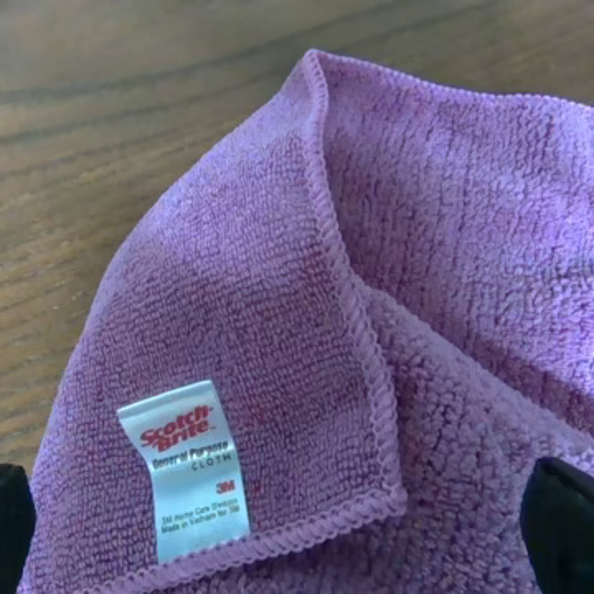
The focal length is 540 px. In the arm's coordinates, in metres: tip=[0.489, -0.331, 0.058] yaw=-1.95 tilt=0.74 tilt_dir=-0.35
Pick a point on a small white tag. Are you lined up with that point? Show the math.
Small white tag: pixel (174, 423)
Spot straight below the gripper: (264, 484)
Offset right in the picture ≈ -0.019 m
Offset up in the picture ≈ 0.012 m
Picture right, in the arm's axes = (cos(yaw), sin(yaw)) = (cos(-1.95), sin(-1.95)) = (-0.370, -0.929)
Picture up, in the arm's axes = (-sin(yaw), cos(yaw)) = (0.929, -0.370)
Move = offset right × picture right + offset up × picture up = -0.019 × (-0.370, -0.929) + 0.012 × (0.929, -0.370) = (0.018, 0.013) m
New position = tip + move = (0.489, -0.331) + (0.018, 0.013) = (0.507, -0.318) m
Distance to move = √(0.018² + 0.013²) = 0.022 m
Lined up (within 0.02 m)? 0.022 ≥ 0.02, so no
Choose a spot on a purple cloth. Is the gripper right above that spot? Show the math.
Purple cloth: pixel (419, 266)
Spot straight below the gripper: (264, 484)
Offset right in the picture ≈ 0.045 m
Offset up in the picture ≈ 0.061 m
Picture right, in the arm's axes = (cos(yaw), sin(yaw)) = (cos(-1.95), sin(-1.95)) = (-0.370, -0.929)
Picture up, in the arm's axes = (-sin(yaw), cos(yaw)) = (0.929, -0.370)
Move = offset right × picture right + offset up × picture up = 0.045 × (-0.370, -0.929) + 0.061 × (0.929, -0.370) = (0.040, -0.064) m
New position = tip + move = (0.489, -0.331) + (0.040, -0.064) = (0.529, -0.395) m
Distance to move = √(0.040² + (-0.064)²) = 0.075 m
Lined up (within 0.02 m)? 0.075 ≥ 0.02, so no
